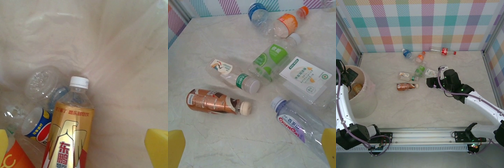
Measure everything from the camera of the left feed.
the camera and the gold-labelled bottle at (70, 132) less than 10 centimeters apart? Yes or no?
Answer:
No.
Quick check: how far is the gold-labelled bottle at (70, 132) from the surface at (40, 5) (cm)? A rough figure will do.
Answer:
Approximately 15 centimeters.
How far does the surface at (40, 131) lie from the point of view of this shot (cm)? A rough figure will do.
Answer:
Approximately 23 centimeters.
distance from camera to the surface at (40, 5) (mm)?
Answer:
Approximately 106 millimeters.
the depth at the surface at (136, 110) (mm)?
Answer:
Approximately 167 millimeters.
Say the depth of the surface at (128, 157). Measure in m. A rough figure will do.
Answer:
Approximately 0.19 meters.
